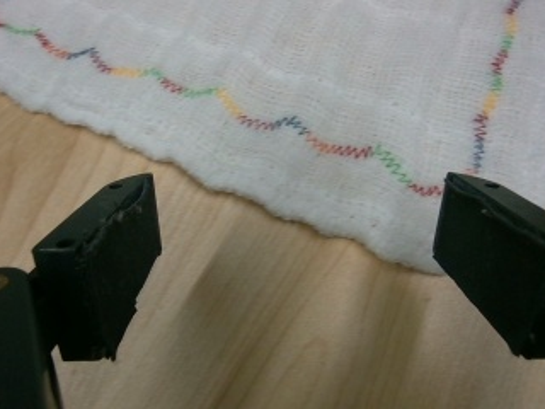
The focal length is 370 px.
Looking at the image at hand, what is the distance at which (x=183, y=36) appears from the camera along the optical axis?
0.513 ft

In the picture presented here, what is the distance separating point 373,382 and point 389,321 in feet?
0.058

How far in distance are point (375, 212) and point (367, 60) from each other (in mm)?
65

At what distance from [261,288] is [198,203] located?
0.119 ft

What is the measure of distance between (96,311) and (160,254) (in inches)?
1.93

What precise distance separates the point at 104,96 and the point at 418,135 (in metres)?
0.121

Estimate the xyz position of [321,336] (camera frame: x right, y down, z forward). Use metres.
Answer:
(0.014, 0.039, 0.108)

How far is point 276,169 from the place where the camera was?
130mm

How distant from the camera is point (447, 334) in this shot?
107 mm

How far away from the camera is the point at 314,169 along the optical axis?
12.9 cm

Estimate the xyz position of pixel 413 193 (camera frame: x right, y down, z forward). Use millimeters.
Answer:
(47, -4, 124)

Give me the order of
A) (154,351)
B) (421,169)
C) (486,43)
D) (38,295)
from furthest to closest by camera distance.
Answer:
(486,43) → (421,169) → (154,351) → (38,295)

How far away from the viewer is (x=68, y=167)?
0.436ft

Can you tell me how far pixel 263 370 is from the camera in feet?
0.343

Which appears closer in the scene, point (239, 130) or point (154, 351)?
point (154, 351)

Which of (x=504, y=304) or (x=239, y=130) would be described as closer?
(x=504, y=304)

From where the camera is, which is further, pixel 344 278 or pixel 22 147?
pixel 22 147

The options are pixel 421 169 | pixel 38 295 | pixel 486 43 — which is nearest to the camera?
pixel 38 295

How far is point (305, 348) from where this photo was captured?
0.350 feet

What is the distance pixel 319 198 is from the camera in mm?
125

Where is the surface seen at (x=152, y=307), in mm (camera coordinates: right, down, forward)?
(-37, 32, 113)

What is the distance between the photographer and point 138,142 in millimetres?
136

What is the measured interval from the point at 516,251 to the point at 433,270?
4.2 centimetres
